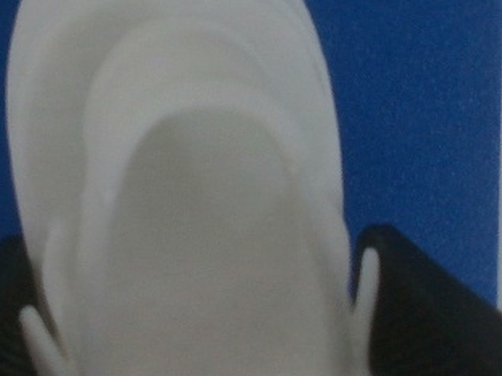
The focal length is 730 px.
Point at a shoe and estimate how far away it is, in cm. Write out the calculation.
Location: (173, 120)
Edges: (18, 203), (336, 131)
Apparent span = √((336 - 18)² + (203 - 131)²) = 326 px
Real span ≈ 6.3 cm
Depth = focal length · real span / apparent span = 730 · 6.3 / 326 = 14.1 cm
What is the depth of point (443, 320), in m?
0.09
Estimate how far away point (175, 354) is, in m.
0.14
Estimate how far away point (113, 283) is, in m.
0.14
